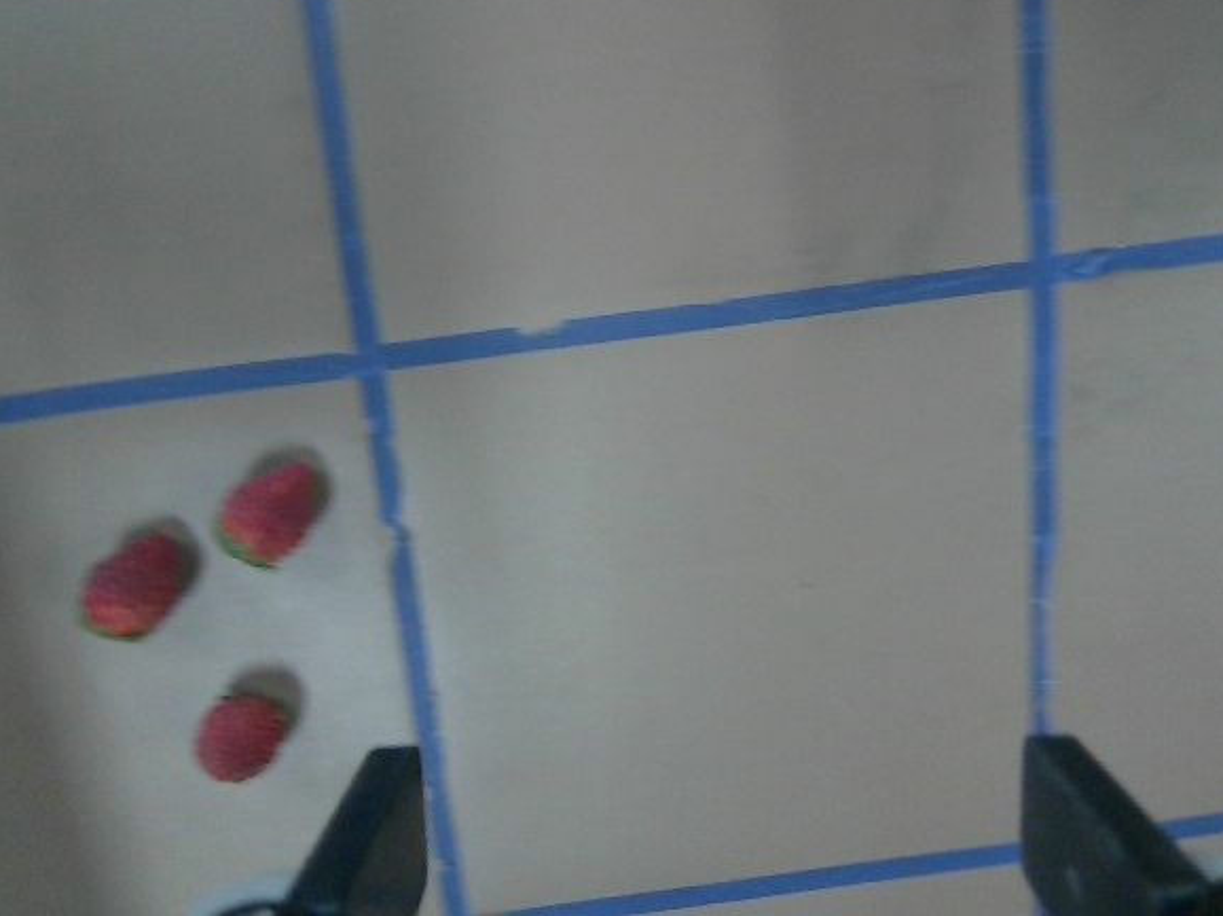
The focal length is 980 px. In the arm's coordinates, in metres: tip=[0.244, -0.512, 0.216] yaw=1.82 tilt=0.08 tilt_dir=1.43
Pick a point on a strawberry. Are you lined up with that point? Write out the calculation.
Strawberry: pixel (269, 513)
Spot straight below the gripper: (639, 493)
Error right in the image ≈ -0.127 m
Error up in the image ≈ 0.002 m
Image right, in the arm's axes = (cos(yaw), sin(yaw)) = (cos(1.82), sin(1.82)) = (-0.247, 0.969)
Image up, in the arm's axes = (-sin(yaw), cos(yaw)) = (-0.969, -0.247)
Move = error right × image right + error up × image up = -0.127 × (-0.247, 0.969) + 0.002 × (-0.969, -0.247) = (0.029, -0.124) m
Target = tip + move = (0.244, -0.512) + (0.029, -0.124) = (0.273, -0.636) m
Length of the move = √(0.029² + (-0.124)²) = 0.127 m
Lined up (within 0.02 m)? 0.127 ≥ 0.02, so no
